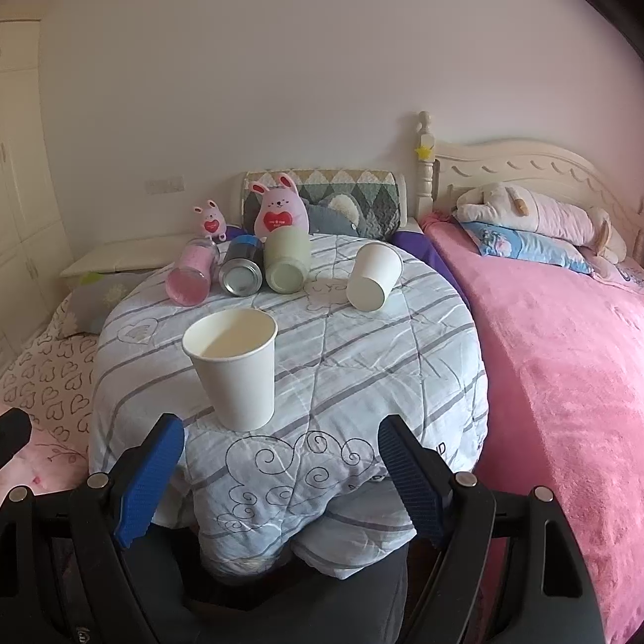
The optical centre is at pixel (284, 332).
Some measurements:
**Question:** Relative to the camera, what is the 3D location of the white paper cup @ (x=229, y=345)? Give three values in centimetres along the axes x right, y forward, z up.
**Answer:** [-4.0, 24.4, -0.5]

